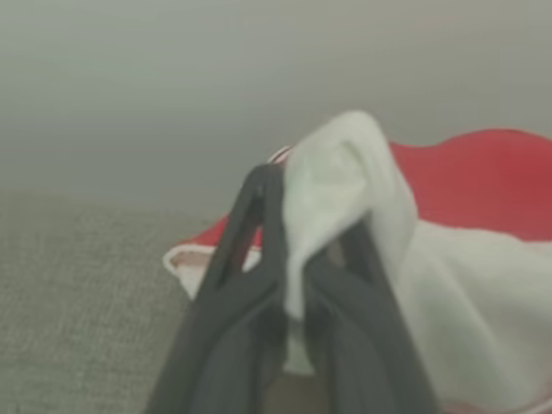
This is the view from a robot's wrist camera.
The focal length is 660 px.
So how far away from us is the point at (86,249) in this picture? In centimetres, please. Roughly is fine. ~25 cm
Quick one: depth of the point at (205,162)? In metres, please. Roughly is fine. ~0.43 m
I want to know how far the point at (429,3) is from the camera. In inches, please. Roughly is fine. ~13 in
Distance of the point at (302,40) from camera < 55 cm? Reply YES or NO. YES
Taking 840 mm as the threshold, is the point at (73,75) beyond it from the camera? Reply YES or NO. NO
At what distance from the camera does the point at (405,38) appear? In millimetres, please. ~356 mm
